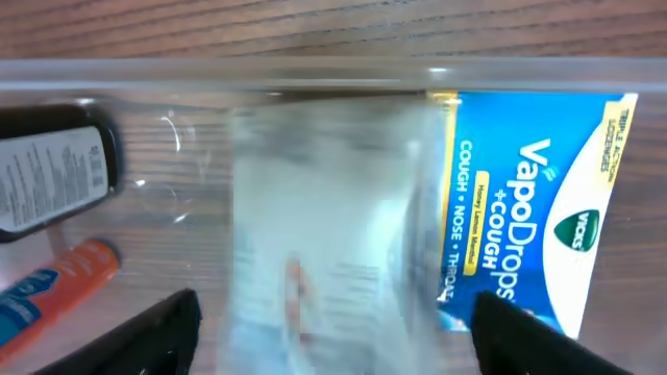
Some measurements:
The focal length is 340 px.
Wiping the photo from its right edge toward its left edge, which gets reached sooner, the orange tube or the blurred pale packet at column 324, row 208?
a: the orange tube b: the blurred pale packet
b
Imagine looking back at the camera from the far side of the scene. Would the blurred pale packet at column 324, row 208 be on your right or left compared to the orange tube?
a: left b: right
a
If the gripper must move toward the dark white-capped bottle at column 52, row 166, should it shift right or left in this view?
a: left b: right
a
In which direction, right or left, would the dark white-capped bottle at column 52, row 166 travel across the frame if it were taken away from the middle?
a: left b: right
a
